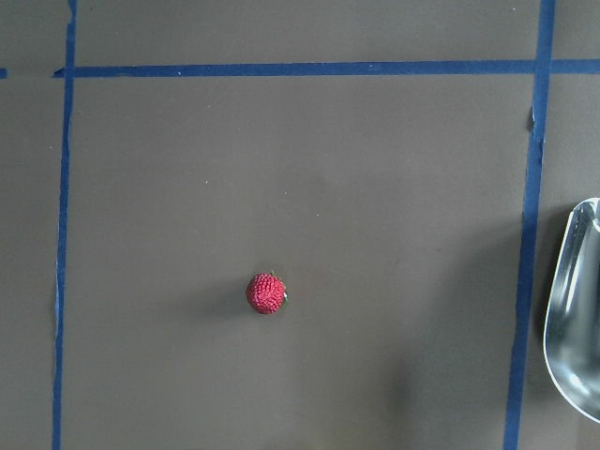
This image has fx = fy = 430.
> Estimate depth: the spot at (x=47, y=112). Reply in plain English.
Roughly 40.8 cm from the viewpoint.
> what depth is the spot at (x=307, y=45) at
Reply in plain English.
It's roughly 34.9 cm from the lens.
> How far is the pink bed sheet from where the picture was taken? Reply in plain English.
This image doesn't seem to have a pink bed sheet in it.
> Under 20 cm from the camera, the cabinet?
I don't see the cabinet anywhere in the frame.
> How much more depth does the spot at (x=283, y=290) have than the shiny metal scoop near (x=576, y=309)? Reply in plain English.
5.8 cm.
